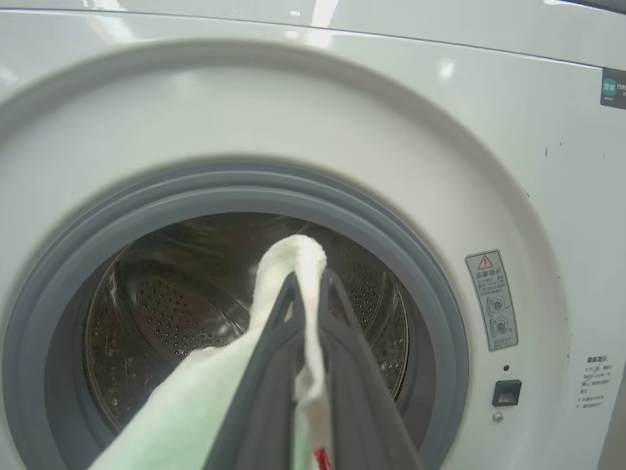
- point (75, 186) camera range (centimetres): 18.2
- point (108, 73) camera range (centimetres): 17.0
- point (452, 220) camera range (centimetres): 20.6
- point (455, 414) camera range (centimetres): 23.7
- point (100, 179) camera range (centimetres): 18.0
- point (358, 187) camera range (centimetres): 19.9
